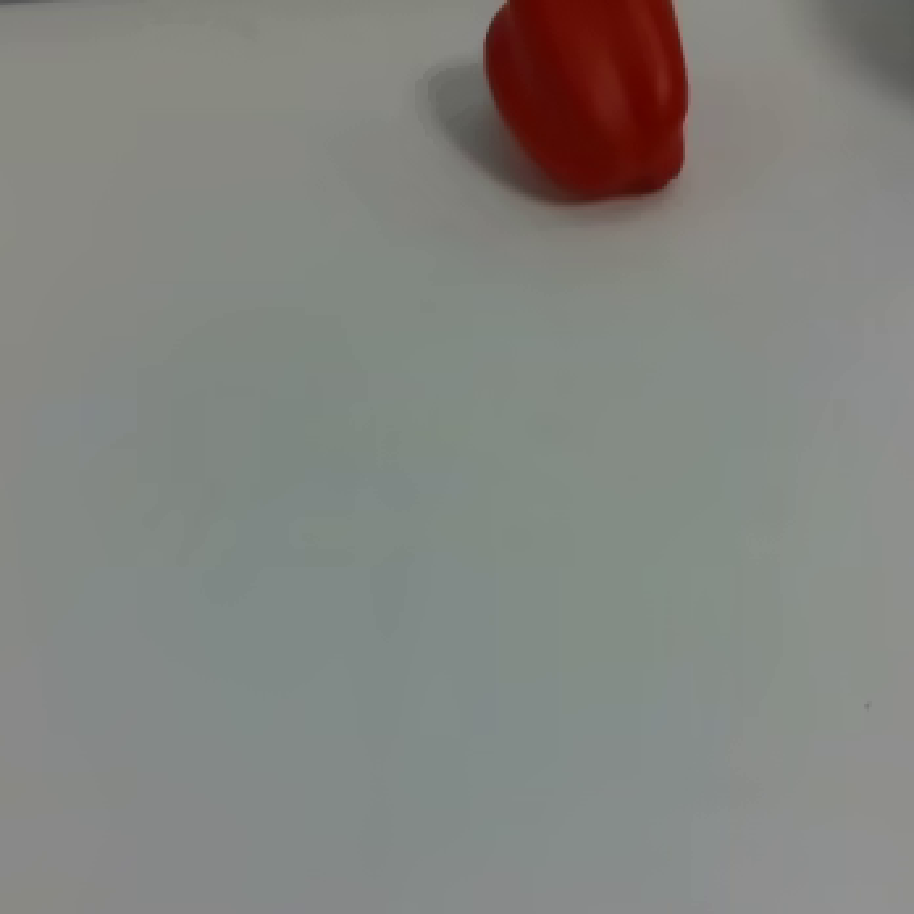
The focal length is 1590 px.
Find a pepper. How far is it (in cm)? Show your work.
Position in the image: (587, 72)
Endpoints: (492, 93), (683, 58)
Span in the image = √((683 − 492)² + (93 − 58)²) = 194 px
Real span ≈ 6.6 cm
Distance = focal length × real span / span in the image = 1590 × 6.6 / 194 = 54.1 cm
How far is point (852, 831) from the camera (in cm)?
39.0
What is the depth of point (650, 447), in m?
0.480
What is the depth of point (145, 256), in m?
0.556
